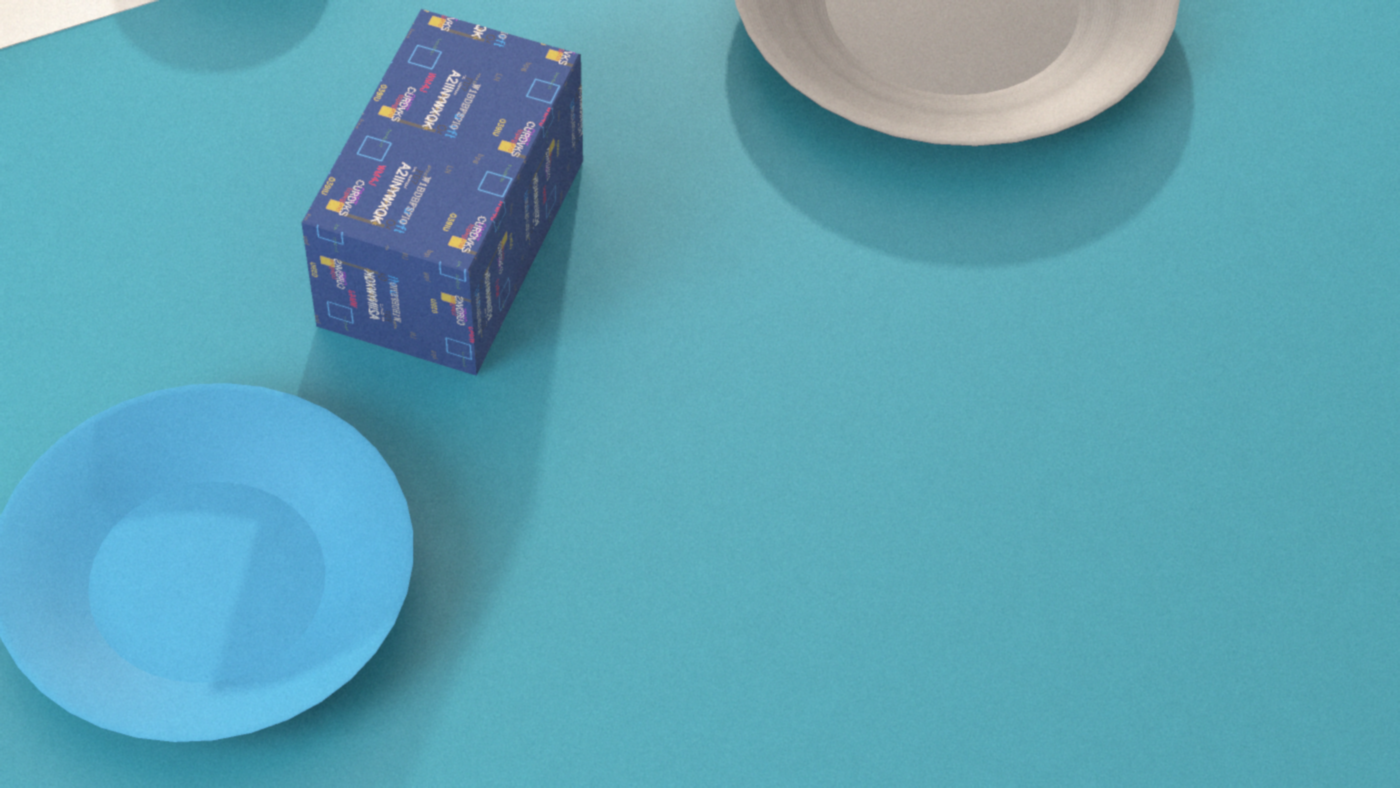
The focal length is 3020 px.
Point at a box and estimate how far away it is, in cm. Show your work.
Position in the image: (445, 191)
Edge pixels: (367, 341), (518, 37)
Size in the image = sqrt((518 - 367)^2 + (341 - 37)^2) = 339 px
True size: about 14.6 cm
Distance from the camera = focal length * true size / size in the image = 3020 * 14.6 / 339 = 130.1 cm
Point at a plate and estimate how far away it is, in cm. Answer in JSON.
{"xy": [202, 562], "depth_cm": 122.7}
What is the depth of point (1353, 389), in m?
1.292
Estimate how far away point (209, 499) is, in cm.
124.4
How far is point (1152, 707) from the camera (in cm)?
120.0
